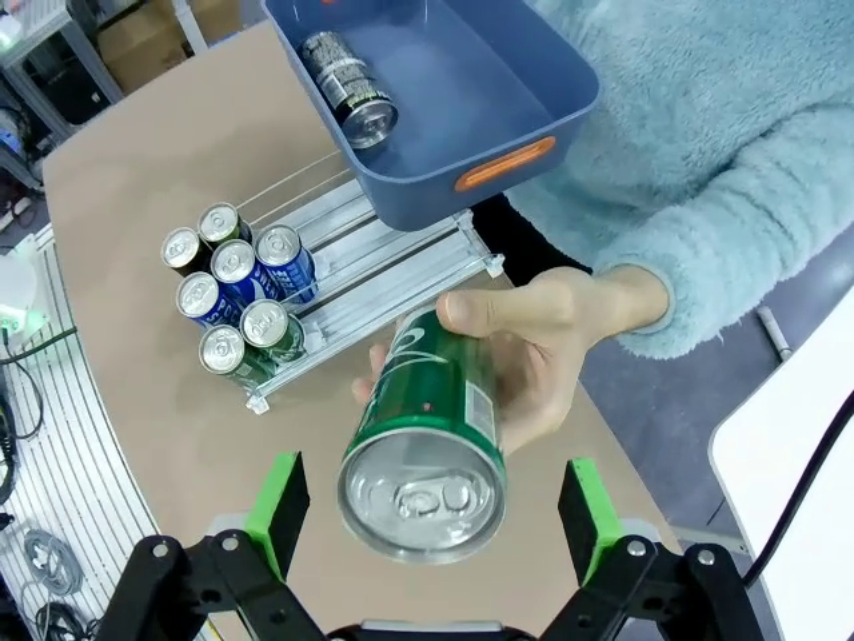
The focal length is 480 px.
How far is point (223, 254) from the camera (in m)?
0.498
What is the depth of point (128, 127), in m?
0.703
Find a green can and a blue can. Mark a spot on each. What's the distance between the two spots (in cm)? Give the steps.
Green can: at (227, 357), depth ≈ 46.9 cm
Blue can: at (280, 250), depth ≈ 50.2 cm
Difference in the image plane ≈ 12.5 cm
Depth difference = 50.2 − 46.9 = 3.3 cm
Distance = √(difference in the image plane² + depth difference²) = √(12.5² + 3.3²) = 12.9 cm
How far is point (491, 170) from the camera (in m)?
0.329
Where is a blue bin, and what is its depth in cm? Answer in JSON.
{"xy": [490, 92], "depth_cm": 41.1}
